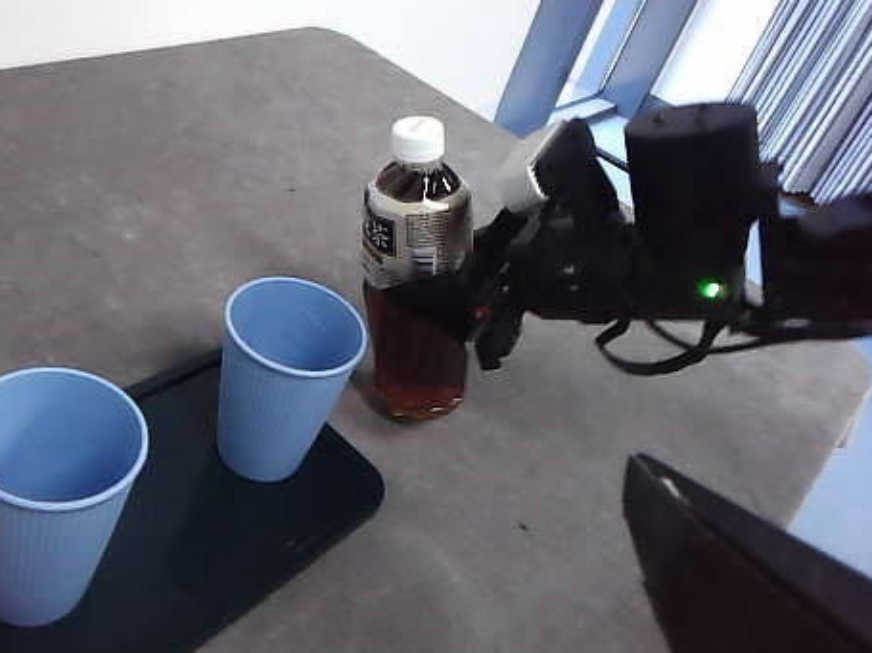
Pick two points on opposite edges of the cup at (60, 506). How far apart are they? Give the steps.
Actual size ≈ 12.1 cm
Edges: (40, 369), (76, 606)
Size in pixels = √((76 - 40)² + (606 - 369)²) = 240 px
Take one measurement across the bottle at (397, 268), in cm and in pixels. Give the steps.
Actual size ≈ 5.9 cm
Edges: (365, 268), (457, 268)
Size in pixels = 457 - 365 = 92 px
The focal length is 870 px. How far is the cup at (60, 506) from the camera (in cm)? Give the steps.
Distance from the camera = focal length × actual size / size in pixels = 870 × 12.1 / 240 = 43.9 cm
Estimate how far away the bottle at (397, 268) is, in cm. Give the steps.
Distance from the camera = focal length × actual size / size in pixels = 870 × 5.9 / 92 = 55.8 cm
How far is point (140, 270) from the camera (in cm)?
68.7
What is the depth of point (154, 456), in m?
0.54
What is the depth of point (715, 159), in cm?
41.0
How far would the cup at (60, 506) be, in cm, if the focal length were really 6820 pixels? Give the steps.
Distance from the camera = focal length × actual size / size in pixels = 6820 × 12.1 / 240 = 343.8 cm
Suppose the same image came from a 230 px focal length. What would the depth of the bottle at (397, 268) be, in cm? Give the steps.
Distance from the camera = focal length × actual size / size in pixels = 230 × 5.9 / 92 = 14.8 cm
